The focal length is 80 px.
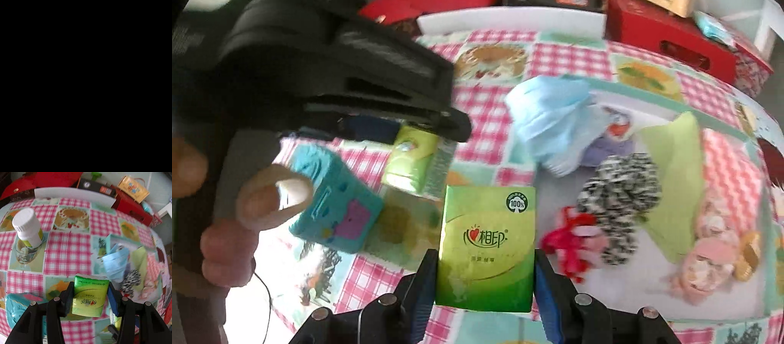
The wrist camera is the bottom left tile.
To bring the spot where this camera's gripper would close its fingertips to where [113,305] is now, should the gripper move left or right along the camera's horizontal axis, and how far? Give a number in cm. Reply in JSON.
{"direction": "right", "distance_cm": 2.3}

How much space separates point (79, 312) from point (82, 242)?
17.3cm

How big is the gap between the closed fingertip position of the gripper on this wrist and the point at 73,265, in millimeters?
81

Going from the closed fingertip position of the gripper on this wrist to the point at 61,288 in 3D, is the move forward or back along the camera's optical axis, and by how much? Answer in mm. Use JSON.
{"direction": "forward", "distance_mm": 43}

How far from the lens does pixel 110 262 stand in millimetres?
149

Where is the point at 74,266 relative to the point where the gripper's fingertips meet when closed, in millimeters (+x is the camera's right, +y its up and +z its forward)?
(-34, 21, 67)

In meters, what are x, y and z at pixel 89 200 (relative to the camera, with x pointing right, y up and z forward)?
(0.012, 0.284, 0.326)

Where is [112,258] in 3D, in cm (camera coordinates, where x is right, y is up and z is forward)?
(4.9, -0.1, 14.7)

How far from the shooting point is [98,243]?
235 mm

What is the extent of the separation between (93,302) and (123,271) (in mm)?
107

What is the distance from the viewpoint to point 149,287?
0.669 feet

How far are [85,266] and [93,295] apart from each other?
112 mm

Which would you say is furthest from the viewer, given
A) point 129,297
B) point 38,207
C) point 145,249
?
point 145,249

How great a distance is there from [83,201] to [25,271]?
1.049 feet

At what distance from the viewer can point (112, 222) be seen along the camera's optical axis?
0.929 feet

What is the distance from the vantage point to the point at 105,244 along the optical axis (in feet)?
0.788

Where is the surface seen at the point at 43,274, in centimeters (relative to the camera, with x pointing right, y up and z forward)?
(-10.2, -3.6, 16.9)

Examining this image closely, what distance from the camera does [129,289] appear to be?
7.23 inches

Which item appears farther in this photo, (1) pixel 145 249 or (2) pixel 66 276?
(1) pixel 145 249

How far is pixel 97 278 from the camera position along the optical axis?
0.100 metres

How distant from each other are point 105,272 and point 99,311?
127mm

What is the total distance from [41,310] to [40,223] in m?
0.165

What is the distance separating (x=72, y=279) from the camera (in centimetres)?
18.4

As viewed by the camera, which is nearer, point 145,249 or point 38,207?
point 38,207

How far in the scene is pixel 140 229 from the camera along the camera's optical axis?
342 millimetres

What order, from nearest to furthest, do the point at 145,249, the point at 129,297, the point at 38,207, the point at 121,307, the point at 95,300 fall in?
the point at 121,307
the point at 95,300
the point at 129,297
the point at 38,207
the point at 145,249

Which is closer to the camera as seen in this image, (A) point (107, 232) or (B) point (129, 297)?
(B) point (129, 297)
